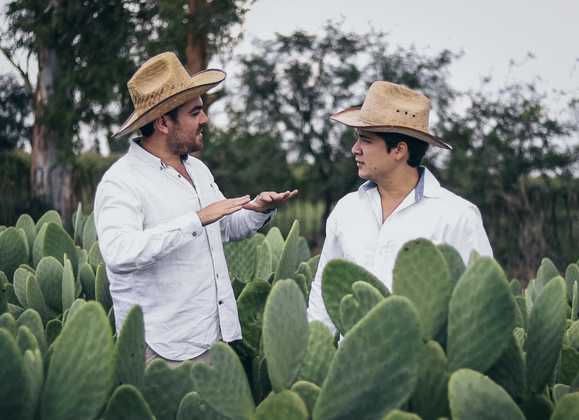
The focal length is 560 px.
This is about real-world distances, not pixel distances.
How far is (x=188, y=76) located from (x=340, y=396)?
5.87 feet

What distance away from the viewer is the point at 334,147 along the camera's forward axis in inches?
423

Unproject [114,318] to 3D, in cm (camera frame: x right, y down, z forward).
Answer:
(-72, 45, 230)

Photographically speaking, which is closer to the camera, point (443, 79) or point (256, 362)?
point (256, 362)

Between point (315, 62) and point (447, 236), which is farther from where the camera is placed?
point (315, 62)

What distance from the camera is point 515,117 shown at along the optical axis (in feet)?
31.6

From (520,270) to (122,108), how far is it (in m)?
7.44

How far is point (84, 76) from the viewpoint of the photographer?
9680 mm

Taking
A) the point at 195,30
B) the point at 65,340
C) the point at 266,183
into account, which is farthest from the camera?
the point at 266,183

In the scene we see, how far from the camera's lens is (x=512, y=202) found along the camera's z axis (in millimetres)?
8344

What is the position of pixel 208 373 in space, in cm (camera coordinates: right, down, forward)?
(-16, 33, 113)

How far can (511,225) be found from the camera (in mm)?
8492

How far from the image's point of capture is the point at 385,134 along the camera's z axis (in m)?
2.28

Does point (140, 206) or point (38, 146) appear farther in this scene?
point (38, 146)

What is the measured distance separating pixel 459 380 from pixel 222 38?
30.9 feet

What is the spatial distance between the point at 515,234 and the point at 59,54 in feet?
28.0

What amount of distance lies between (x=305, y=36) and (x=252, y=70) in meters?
1.16

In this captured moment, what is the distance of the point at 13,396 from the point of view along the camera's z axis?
3.33 ft

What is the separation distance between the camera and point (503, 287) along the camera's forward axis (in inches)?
40.6

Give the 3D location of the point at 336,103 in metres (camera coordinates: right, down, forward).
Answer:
(0.88, -2.02, 10.55)

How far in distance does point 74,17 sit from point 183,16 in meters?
2.43

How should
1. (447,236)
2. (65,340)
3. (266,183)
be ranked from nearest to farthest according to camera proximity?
(65,340)
(447,236)
(266,183)

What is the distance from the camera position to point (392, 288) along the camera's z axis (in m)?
1.21
